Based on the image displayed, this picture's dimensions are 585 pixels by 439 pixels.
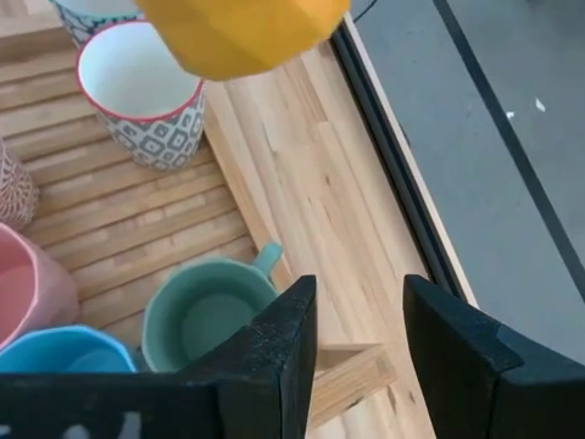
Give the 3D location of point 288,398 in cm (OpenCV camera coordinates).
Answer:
(-0.1, 3.0, 6.6)

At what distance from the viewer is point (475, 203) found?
4.569ft

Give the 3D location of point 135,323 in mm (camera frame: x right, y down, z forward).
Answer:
(-130, 87, 339)

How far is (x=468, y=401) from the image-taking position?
2.58 inches

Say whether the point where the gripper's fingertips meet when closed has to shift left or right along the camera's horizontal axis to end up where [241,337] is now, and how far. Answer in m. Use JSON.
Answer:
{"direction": "left", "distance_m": 0.029}

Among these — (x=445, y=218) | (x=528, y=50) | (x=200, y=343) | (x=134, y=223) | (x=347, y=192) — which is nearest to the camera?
(x=200, y=343)

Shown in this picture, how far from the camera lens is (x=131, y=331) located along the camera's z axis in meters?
0.337

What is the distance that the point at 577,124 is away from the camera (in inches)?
62.28

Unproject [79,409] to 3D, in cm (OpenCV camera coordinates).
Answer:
(-1.9, 1.7, 3.7)

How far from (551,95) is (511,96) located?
8.31 inches

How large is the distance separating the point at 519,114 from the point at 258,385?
6.017 feet

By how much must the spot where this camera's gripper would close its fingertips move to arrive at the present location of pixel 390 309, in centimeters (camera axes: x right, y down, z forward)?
(7.6, 6.8, 26.9)

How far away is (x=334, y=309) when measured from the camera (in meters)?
0.369

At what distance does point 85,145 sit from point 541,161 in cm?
164.3

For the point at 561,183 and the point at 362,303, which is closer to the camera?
the point at 362,303

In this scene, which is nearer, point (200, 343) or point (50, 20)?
point (200, 343)

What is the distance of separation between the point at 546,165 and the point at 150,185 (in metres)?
1.615

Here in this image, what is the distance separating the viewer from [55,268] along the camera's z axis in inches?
11.37

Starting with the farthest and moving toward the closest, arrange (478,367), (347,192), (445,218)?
1. (445,218)
2. (347,192)
3. (478,367)

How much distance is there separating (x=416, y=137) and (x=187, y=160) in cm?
122.0

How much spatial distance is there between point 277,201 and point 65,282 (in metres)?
0.188

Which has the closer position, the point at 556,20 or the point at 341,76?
the point at 341,76

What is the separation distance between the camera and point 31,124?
377mm

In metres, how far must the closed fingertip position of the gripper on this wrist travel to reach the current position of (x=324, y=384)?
0.102

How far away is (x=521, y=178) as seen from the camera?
1.455 m

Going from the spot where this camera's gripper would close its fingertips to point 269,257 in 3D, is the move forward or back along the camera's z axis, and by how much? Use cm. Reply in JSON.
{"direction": "forward", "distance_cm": 18.0}

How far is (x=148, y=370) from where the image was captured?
0.887ft
